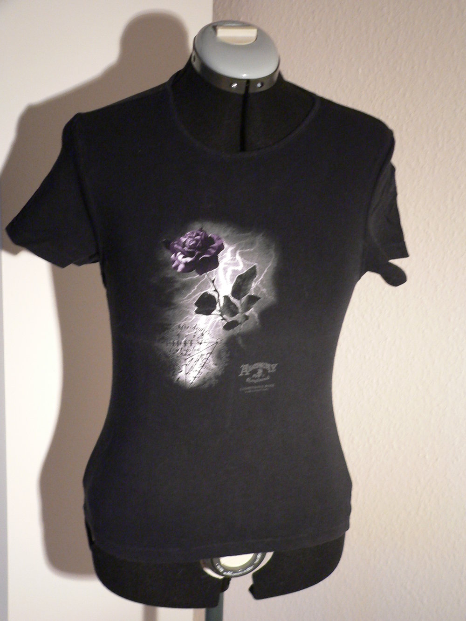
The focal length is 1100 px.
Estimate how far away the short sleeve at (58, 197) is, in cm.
131.3
